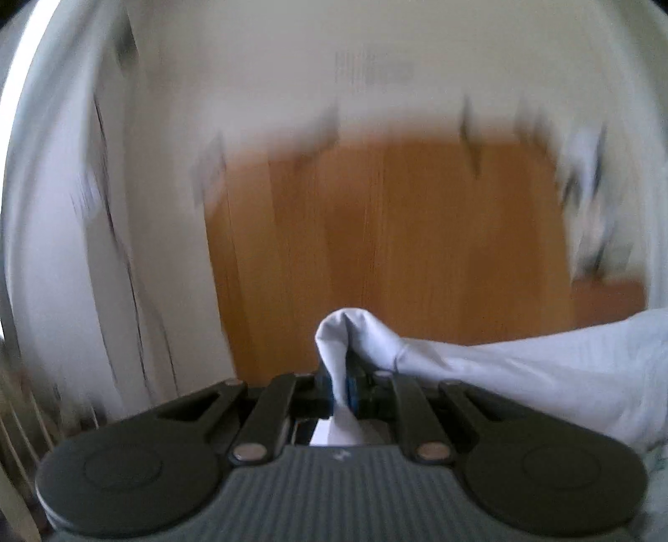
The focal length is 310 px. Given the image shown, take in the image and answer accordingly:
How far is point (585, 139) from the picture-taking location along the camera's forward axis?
54.5cm

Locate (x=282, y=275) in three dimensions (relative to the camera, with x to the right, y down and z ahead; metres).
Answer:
(-0.114, -0.019, 0.611)

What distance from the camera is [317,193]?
1.929ft

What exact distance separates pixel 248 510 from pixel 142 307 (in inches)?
27.75

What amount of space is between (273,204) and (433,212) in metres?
0.32

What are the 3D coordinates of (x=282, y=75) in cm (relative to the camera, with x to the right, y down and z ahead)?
(-12.6, -45.7, 55.4)

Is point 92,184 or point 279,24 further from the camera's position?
point 279,24

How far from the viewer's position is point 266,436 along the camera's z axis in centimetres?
6.4

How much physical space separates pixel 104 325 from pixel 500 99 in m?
0.98

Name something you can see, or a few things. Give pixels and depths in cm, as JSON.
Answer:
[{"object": "wooden floor", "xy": [397, 233], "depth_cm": 59.4}]

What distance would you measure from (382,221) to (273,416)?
0.55 m

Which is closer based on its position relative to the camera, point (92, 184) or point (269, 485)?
point (269, 485)

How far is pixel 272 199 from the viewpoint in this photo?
59.0 centimetres

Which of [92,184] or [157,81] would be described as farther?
[157,81]

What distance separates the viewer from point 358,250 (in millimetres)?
601

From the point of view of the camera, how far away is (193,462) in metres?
0.05

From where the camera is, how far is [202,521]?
0.04 m

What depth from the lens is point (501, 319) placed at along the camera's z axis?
1.988 feet
